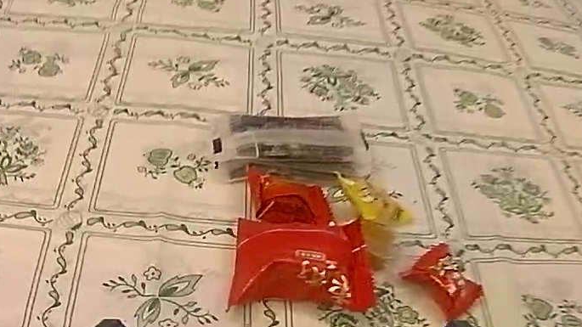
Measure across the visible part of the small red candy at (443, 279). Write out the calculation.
Real span ≈ 3.8 cm
Edges: (418, 255), (472, 306)
Span in the image = sqrt((472 - 418)^2 + (306 - 255)^2) = 74 px
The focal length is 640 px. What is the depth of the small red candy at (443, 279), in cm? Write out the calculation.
Depth = focal length * real span / span in the image = 640 * 3.8 / 74 = 32.9 cm
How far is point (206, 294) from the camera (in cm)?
29.4
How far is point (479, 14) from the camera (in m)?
0.523
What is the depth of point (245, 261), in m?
0.289
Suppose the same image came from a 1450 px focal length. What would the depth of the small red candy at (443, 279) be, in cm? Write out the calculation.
Depth = focal length * real span / span in the image = 1450 * 3.8 / 74 = 74.5 cm
